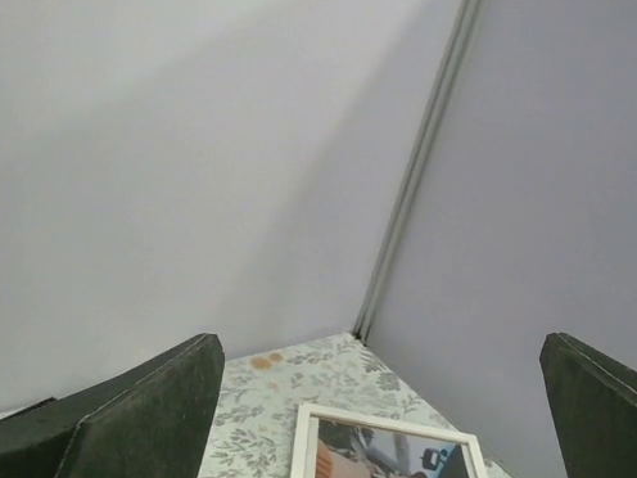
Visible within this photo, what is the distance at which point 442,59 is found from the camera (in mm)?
1045

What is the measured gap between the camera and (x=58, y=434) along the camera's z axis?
8.1 cm

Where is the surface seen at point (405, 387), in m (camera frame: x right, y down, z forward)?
(0.180, 0.306, 1.111)

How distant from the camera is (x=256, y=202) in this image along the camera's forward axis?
94.2 cm

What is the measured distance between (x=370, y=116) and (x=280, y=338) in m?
0.48

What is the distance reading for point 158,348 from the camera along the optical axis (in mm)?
965

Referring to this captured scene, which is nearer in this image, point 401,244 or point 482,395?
point 482,395

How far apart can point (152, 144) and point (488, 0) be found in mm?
649

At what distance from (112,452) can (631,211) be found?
0.90m

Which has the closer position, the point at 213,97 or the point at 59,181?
the point at 59,181

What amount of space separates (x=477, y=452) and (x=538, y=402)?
147 millimetres

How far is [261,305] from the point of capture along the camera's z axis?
1.06m

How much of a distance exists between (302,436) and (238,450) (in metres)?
0.11

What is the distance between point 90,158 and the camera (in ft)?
2.46

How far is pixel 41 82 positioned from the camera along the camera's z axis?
26.62 inches

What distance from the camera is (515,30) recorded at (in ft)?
3.14

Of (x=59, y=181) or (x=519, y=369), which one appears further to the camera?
(x=519, y=369)

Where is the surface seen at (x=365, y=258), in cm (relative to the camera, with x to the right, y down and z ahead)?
(10.4, 4.3, 118.9)

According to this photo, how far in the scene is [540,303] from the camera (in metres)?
0.95

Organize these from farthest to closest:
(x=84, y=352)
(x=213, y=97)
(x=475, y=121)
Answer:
1. (x=475, y=121)
2. (x=84, y=352)
3. (x=213, y=97)

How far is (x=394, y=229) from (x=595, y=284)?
44.2 cm

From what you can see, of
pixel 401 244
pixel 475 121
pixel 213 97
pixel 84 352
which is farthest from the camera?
pixel 401 244

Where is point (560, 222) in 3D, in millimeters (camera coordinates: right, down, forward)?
(420, -29, 912)
